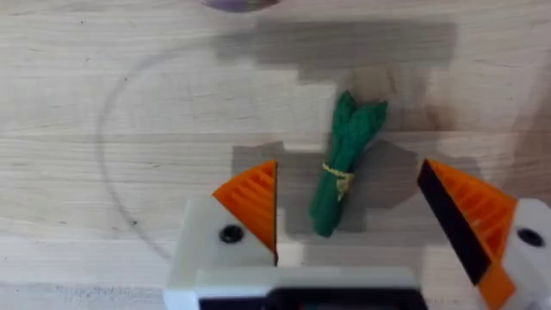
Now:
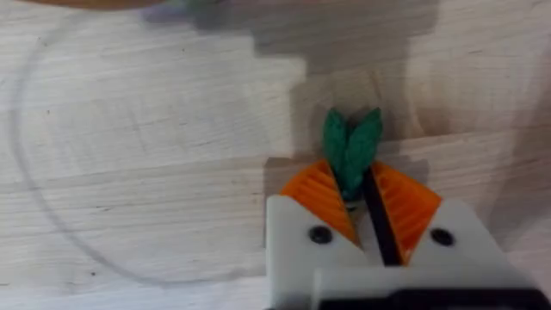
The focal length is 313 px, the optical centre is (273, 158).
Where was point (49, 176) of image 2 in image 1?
[116, 132]
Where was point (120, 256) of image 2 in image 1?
[160, 209]
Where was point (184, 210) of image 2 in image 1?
[219, 174]
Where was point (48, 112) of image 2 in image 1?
[126, 79]
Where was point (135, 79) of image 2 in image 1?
[196, 59]
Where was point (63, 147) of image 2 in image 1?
[131, 109]
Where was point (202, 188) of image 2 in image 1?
[236, 156]
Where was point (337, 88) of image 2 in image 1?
[359, 81]
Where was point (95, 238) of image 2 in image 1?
[143, 190]
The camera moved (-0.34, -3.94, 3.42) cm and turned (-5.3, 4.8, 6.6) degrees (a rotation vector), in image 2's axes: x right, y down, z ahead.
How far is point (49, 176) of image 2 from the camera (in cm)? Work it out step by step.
In image 1: (116, 132)
Lens distortion: small
With the camera's turn undone = (116, 132) rotated by (5.3, -4.8, -6.6) degrees = (76, 122)
Shift in y = 122 - 176 = -54 px
Pixels from centre = 122 - 158 = -36 px
Depth = (focal length * move down - pixels from centre * move ahead) / shift = (313 * (-3.94) - (-36) * 3.42) / (-54) = (-1233.22 - (-123.12)) / (-54) = -1110.1 / (-54) = 20.6 cm
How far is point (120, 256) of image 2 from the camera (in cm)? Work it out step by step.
In image 1: (160, 209)
Lens distortion: small
With the camera's turn undone = (160, 209) rotated by (5.3, -4.8, -6.6) degrees = (136, 195)
Shift in y = 195 - 256 = -61 px
Pixels from centre = 195 - 158 = 37 px
Depth = (focal length * move down - pixels from centre * move ahead) / shift = (313 * (-3.94) - 37 * 3.42) / (-61) = (-1233.22 - 126.54) / (-61) = -1359.76 / (-61) = 22.3 cm
